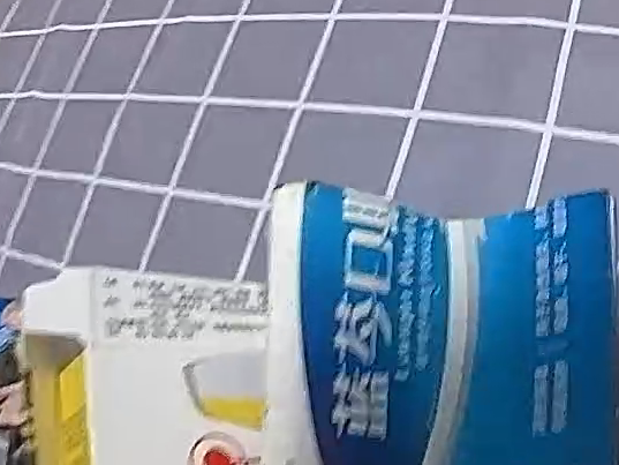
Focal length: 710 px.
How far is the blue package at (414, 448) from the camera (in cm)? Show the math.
Actual span ≈ 7.3 cm
Edge pixels: (265, 441), (612, 458)
Span in pixels = √((612 − 265)² + (458 − 441)²) = 347 px
Distance from the camera = focal length × actual span / span in pixels = 710 × 7.3 / 347 = 14.9 cm
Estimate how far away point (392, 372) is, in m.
0.159
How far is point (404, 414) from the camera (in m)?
0.160
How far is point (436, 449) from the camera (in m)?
0.161
